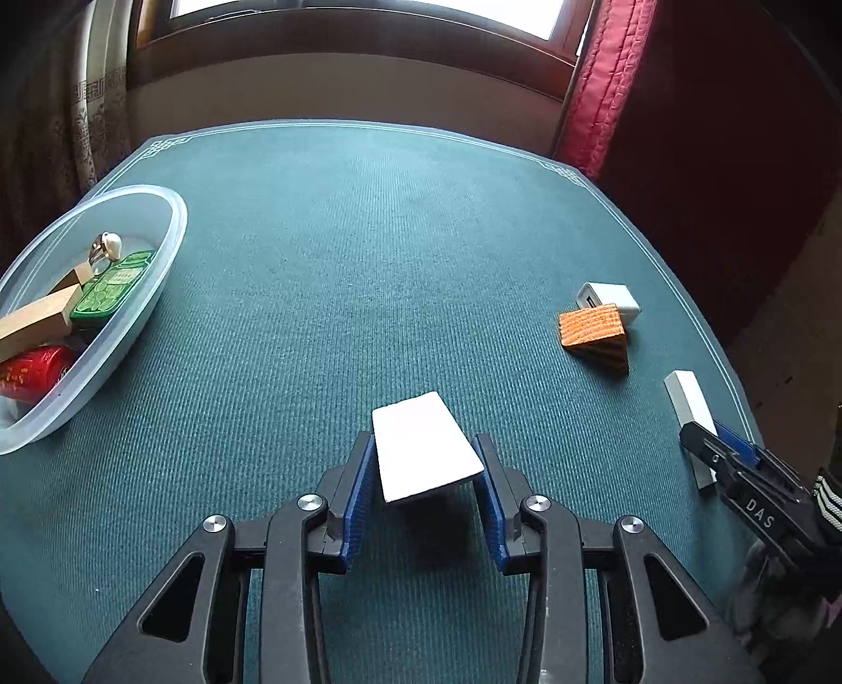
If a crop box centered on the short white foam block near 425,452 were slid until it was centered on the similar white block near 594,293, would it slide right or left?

right

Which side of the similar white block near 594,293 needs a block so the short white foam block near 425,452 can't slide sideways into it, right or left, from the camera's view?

left

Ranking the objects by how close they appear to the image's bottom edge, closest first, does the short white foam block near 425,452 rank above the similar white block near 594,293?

yes

